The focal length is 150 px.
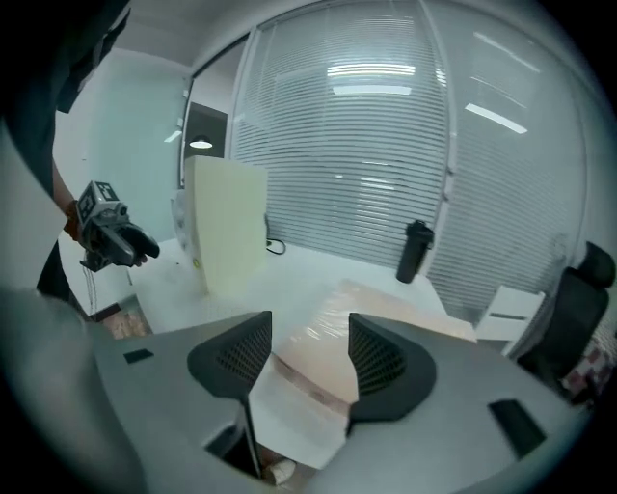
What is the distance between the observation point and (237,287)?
0.38 metres

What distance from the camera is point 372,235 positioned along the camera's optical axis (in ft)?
1.86

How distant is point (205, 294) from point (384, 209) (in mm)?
653

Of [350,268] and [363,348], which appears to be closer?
[363,348]

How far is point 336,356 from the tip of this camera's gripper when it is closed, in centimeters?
16.1

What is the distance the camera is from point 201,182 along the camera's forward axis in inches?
9.76

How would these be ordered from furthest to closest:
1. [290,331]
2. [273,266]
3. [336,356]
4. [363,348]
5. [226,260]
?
[273,266], [226,260], [290,331], [336,356], [363,348]

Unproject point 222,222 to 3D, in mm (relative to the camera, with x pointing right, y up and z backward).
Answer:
(-213, 53, -325)

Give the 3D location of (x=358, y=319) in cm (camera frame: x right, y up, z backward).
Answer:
(3.2, -4.9, -8.5)

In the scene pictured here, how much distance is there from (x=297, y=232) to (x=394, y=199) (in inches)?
17.72

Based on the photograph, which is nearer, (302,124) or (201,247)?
(201,247)

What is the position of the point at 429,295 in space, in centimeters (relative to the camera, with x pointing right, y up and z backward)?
(39.1, -16.9, -37.9)

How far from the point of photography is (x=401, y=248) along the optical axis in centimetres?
52.6

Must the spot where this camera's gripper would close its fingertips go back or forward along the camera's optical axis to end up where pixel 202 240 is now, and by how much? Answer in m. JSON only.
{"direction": "forward", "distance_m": 0.177}

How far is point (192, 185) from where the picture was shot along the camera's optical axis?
237 mm

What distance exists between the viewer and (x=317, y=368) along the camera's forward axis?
17.5 centimetres

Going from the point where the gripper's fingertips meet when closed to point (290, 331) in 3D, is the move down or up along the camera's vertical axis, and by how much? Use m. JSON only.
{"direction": "down", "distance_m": 0.122}

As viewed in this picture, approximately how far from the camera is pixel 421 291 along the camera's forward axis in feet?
1.31

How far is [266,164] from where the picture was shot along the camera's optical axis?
683 mm

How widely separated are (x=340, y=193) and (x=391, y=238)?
278 millimetres

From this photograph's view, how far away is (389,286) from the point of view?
429mm

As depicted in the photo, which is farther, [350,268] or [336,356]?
[350,268]

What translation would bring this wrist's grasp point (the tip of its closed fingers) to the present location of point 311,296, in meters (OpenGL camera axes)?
(0.014, -0.087, -0.264)

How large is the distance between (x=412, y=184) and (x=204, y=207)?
65.1cm

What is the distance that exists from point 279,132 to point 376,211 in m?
0.60

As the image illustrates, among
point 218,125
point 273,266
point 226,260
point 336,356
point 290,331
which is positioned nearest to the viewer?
point 336,356

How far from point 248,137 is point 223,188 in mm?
624
